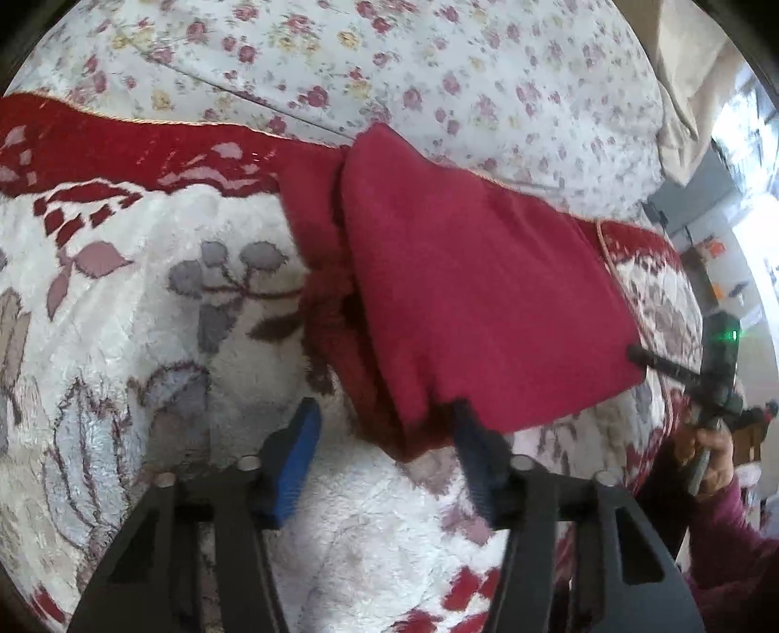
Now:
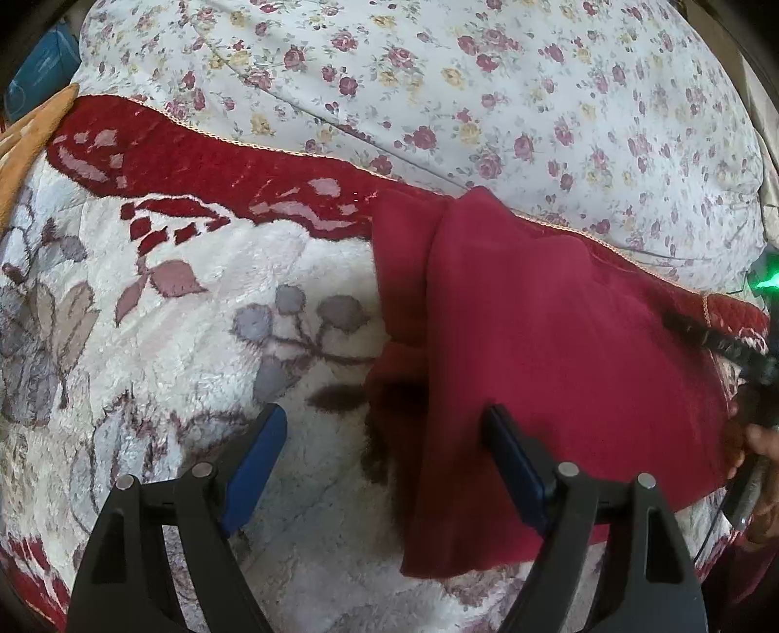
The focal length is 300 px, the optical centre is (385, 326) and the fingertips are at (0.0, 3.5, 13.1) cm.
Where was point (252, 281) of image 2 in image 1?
[178, 241]
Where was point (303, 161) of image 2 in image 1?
[203, 130]
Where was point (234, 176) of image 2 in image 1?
[139, 153]
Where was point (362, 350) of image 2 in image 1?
[287, 284]
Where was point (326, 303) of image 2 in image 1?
[247, 250]
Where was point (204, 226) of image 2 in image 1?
[117, 205]
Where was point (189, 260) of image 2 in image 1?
[110, 239]
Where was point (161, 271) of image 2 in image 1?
[84, 256]
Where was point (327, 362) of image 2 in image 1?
[257, 300]
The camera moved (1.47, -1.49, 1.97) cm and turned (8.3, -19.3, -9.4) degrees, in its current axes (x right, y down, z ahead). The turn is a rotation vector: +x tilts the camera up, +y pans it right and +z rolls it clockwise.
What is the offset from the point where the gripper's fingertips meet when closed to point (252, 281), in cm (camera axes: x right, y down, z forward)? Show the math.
Same point in image 1: (178, 241)
Lens distortion: too large to triangulate
Estimated depth: about 15.0 cm
Right of the camera: about -7.2 cm
Down from the camera: about -2.4 cm
Offset = (right, down, depth) - fingertips = (-7.2, -2.4, 15.0) - (0.0, 3.5, 13.1) = (-7.2, -5.9, 1.9) cm
Between the fingers? no
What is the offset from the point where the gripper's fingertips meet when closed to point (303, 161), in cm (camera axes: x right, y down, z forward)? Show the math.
Same point in image 1: (203, 130)
Lens distortion: too large to triangulate
Estimated depth: about 25.0 cm
Right of the camera: about -7.9 cm
Down from the camera: about -15.8 cm
Offset = (right, down, depth) - fingertips = (-7.9, -15.8, 25.0) - (0.0, 3.5, 13.1) = (-7.9, -19.3, 11.9) cm
Between the fingers? no
